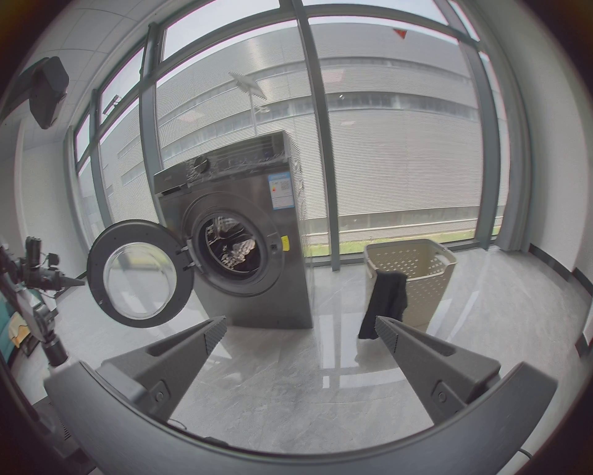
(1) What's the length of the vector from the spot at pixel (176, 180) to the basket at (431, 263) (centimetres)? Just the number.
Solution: 117.5
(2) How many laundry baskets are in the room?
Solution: One basket.
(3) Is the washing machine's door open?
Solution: Yes, the round door is swung open to the left.
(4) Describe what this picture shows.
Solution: A fisheye view past two gripper jaws shows a dark front-loading washing machine with its door open, next to a beige basket with a black cloth hanging over its side, in front of large windows.
